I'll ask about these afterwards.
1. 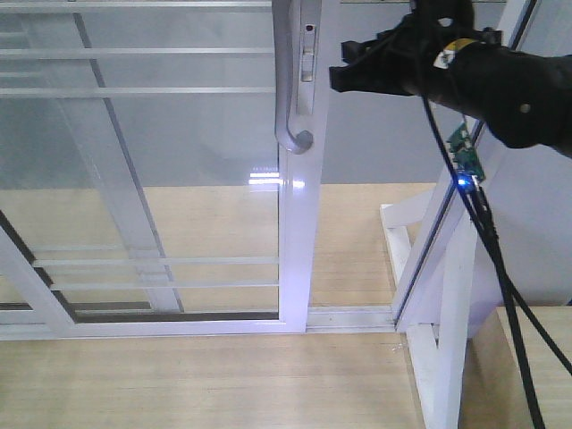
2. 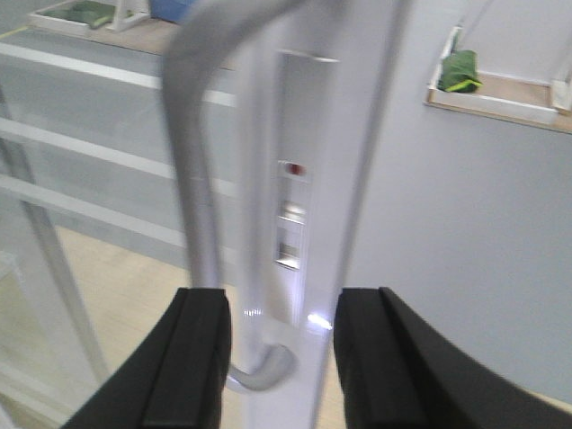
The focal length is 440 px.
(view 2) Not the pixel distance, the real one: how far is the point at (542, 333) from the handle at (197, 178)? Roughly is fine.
133 centimetres
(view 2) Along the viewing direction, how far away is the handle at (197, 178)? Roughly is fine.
23 centimetres
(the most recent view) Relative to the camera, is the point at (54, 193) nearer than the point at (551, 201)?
Yes
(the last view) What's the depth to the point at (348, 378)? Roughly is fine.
10 centimetres
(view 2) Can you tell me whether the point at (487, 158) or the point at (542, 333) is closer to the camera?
The point at (542, 333)
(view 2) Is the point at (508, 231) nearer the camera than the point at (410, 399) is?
No
